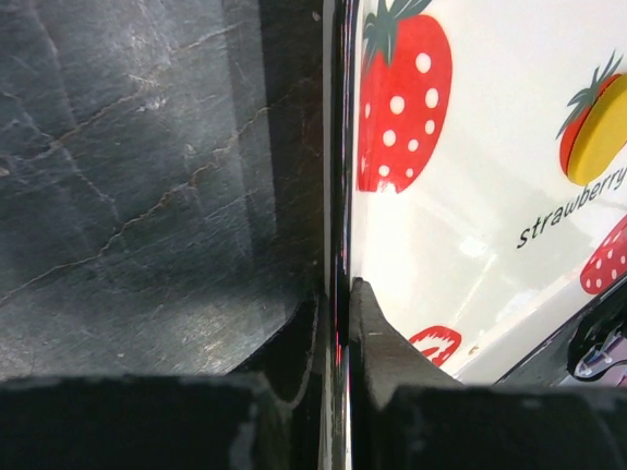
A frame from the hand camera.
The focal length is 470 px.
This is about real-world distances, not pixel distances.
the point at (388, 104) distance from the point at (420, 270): 76 millimeters.
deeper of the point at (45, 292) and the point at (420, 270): The point at (420, 270).
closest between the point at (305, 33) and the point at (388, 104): The point at (305, 33).
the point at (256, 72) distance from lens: 102 millimeters.
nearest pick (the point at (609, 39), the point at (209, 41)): The point at (209, 41).
